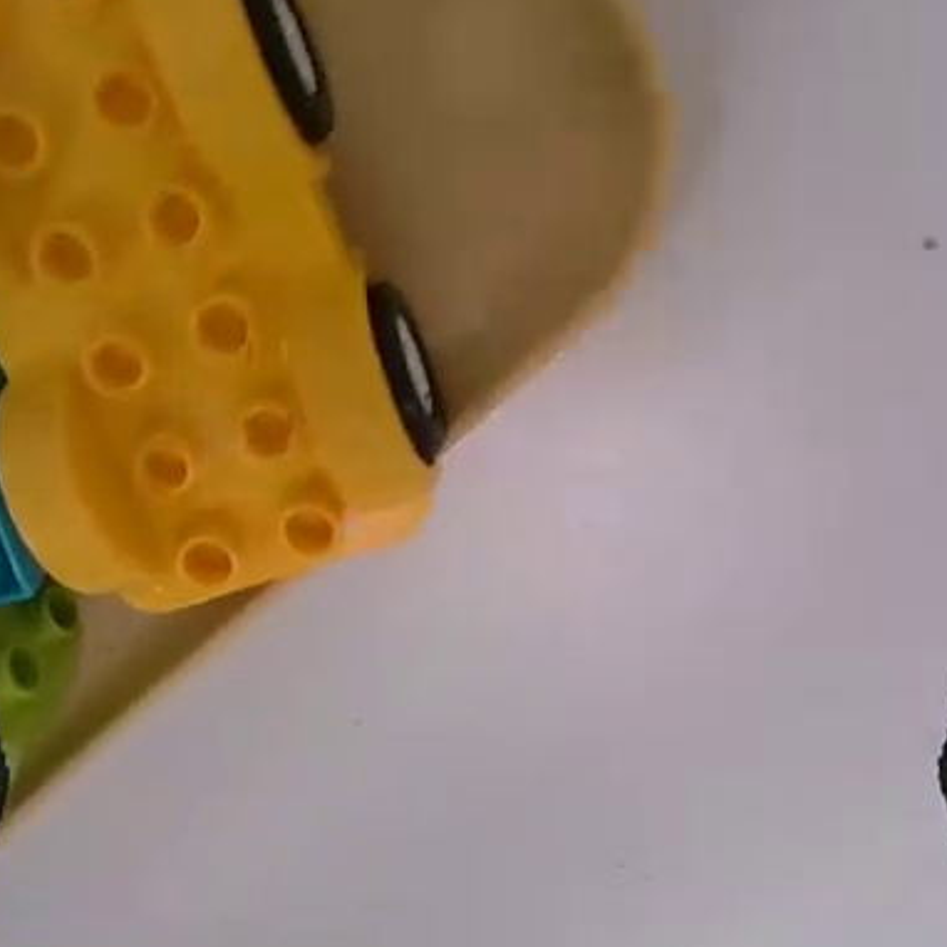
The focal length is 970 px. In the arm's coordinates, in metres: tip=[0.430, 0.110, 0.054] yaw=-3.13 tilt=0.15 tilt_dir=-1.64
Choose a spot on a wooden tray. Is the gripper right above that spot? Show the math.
Wooden tray: at (447, 50)
Going straight down, the gripper lands at: (465, 442)
Gap right in the image ≈ -0.002 m
Gap up in the image ≈ 0.065 m
Image right, in the arm's axes = (cos(yaw), sin(yaw)) = (cos(-3.13), sin(-3.13)) = (-1.000, -0.012)
Image up, in the arm's axes = (-sin(yaw), cos(yaw)) = (0.012, -1.000)
Move = gap right * image right + gap up * image up = -0.002 * (-1.000, -0.012) + 0.065 * (0.012, -1.000) = (0.003, -0.065) m
New position = tip + move = (0.430, 0.110) + (0.003, -0.065) = (0.433, 0.045) m
Length of the move = sqrt(0.003^2 + (-0.065)^2) = 0.065 m
Lined up (within 0.02 m)? 0.065 >= 0.02, so no
